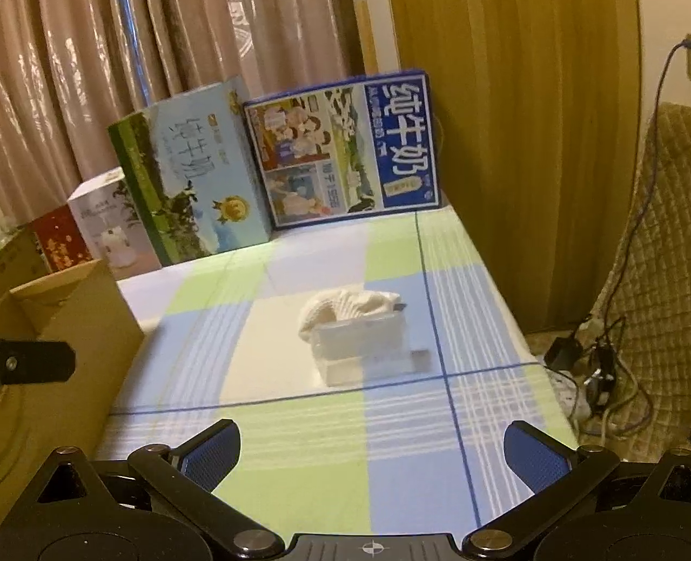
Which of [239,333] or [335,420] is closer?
[335,420]

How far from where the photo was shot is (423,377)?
1.156 feet

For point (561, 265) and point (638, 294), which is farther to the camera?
point (561, 265)

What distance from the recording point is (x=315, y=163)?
2.003 ft

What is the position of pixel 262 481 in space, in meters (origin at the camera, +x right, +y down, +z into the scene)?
(-0.069, 0.160, 0.291)

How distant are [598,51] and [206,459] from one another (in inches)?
33.49

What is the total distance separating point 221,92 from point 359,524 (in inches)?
21.42

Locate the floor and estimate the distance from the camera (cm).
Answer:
(579, 366), 65.0 cm

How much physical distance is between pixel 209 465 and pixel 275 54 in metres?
1.48

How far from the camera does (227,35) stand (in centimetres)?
122.0

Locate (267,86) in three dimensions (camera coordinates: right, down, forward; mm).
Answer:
(-285, -698, 1309)

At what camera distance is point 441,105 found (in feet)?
2.10

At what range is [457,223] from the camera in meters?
0.58

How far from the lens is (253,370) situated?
0.41m

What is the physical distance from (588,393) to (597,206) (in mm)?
412

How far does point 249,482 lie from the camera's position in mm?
292

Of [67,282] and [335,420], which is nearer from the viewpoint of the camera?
[335,420]

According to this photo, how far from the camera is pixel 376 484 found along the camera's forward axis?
0.890 feet
